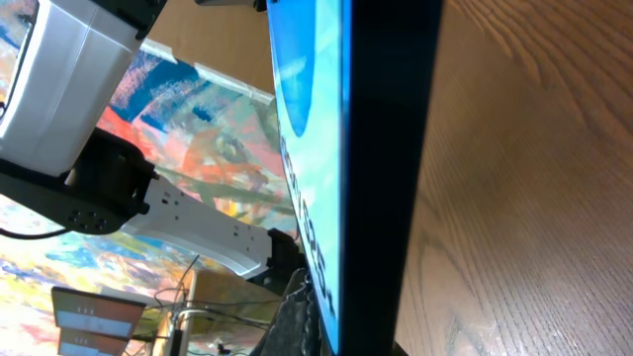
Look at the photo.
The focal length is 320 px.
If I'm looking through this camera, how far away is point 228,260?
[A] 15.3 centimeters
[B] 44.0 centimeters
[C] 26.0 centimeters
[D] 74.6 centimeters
B

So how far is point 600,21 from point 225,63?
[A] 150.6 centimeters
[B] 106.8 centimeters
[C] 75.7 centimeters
C

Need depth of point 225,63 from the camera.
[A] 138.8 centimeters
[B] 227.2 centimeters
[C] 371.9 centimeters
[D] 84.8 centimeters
D

